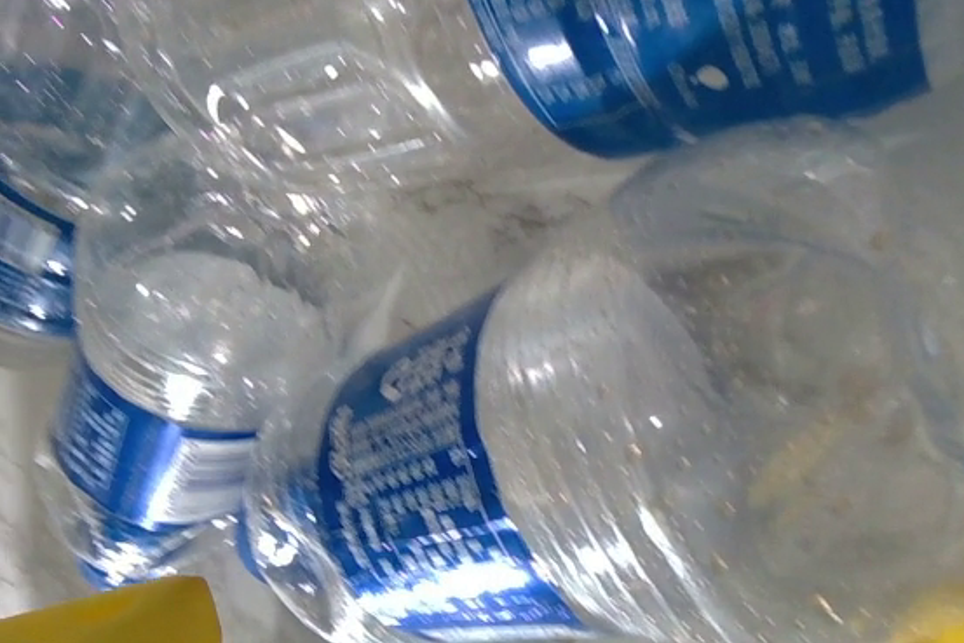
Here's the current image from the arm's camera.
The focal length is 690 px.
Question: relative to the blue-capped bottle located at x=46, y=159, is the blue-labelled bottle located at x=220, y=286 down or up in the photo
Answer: down

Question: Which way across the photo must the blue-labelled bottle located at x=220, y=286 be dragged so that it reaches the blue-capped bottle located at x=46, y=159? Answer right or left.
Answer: left

